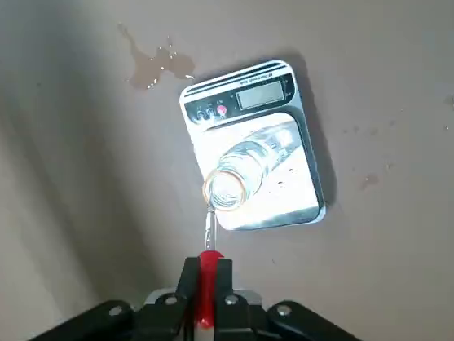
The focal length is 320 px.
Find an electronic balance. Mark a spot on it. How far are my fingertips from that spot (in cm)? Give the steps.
Where the fingertips would meet: at (210, 273), depth ≈ 15.6 cm
Electronic balance: at (245, 120), depth ≈ 37.6 cm
Ahead = object depth − fingertip depth = 37.6 − 15.6 = 22.0 cm
Right of the fingertips ≈ 3.0 cm
Down from the fingertips ≈ -10.5 cm
Distance = √(ahead² + right² + down²) = √(22.0² + 3.0² + (-10.5)²) = 24.6 cm
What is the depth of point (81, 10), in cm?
42.6
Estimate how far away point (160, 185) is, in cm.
47.8
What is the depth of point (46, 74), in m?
0.479
